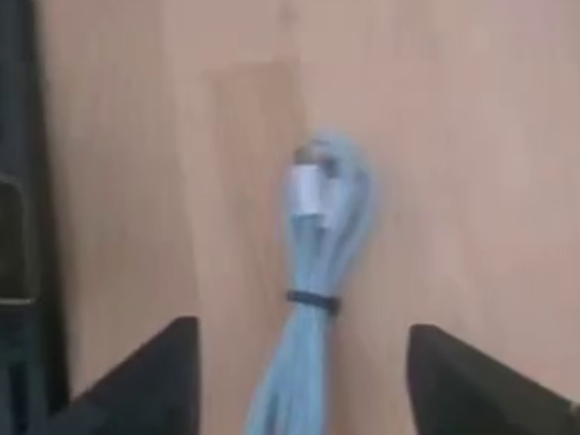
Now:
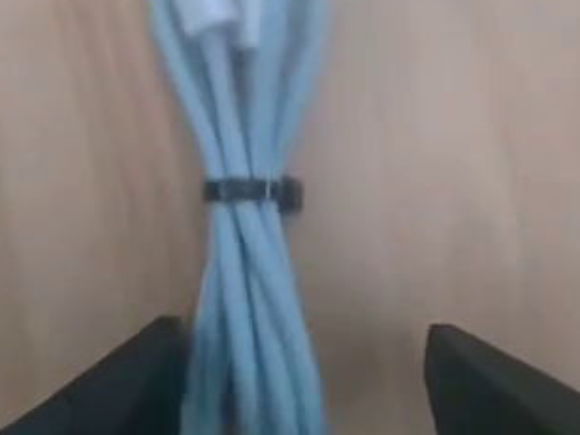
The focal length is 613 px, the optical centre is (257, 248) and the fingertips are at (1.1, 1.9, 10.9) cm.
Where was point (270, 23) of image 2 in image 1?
[338, 218]
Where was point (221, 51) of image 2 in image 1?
[308, 229]
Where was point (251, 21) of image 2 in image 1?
[329, 215]
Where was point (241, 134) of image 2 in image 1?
[310, 270]
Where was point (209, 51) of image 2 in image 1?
[303, 229]
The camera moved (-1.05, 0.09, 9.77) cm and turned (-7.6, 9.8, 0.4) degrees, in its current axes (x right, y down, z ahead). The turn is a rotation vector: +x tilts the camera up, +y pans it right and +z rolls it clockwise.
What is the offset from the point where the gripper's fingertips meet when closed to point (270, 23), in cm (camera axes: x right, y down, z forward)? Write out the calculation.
Match in image 1: (338, 218)
Lens distortion: small
Without the rotation = (338, 218) rotated by (7.6, -9.8, -0.4) degrees = (232, 136)
Shift in y = 136 − 23 = 113 px
Pixels from centre = 136 − 248 = -112 px
Depth = (focal length × move down − pixels from centre × move ahead) ÷ shift = (613 × 0.09 − (-112) × 9.77) ÷ 113 = (55.17 − (-1094.24)) ÷ 113 = 1149.41 ÷ 113 = 10.2 cm
Right of the camera = (x − centre x) × depth ÷ focal length = (270 − 257) × 10.2 ÷ 613 = 0.2 cm
Down from the camera = (y − centre y) × depth ÷ focal length = (23 − 248) × 10.2 ÷ 613 = -3.7 cm
From the fingertips = (right, down, depth) − fingertips = (0.2, -3.7, 10.2) − (1.1, 1.9, 10.9) = (-0.9, -5.6, -0.7) cm
Between the fingers? no
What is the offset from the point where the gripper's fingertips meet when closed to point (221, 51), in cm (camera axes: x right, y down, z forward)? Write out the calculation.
Match in image 1: (308, 229)
Lens distortion: small
Without the rotation = (308, 229) rotated by (7.6, -9.8, -0.4) degrees = (202, 147)
Shift in y = 147 − 51 = 96 px
Pixels from centre = 147 − 248 = -101 px
Depth = (focal length × move down − pixels from centre × move ahead) ÷ shift = (613 × 0.09 − (-101) × 9.77) ÷ 96 = (55.17 − (-986.77)) ÷ 96 = 1041.94 ÷ 96 = 10.9 cm
Right of the camera = (x − centre x) × depth ÷ focal length = (221 − 257) × 10.9 ÷ 613 = -0.6 cm
Down from the camera = (y − centre y) × depth ÷ focal length = (51 − 248) × 10.9 ÷ 613 = -3.5 cm
From the fingertips = (right, down, depth) − fingertips = (-0.6, -3.5, 10.9) − (1.1, 1.9, 10.9) = (-1.7, -5.4, 0.0) cm
Between the fingers? no
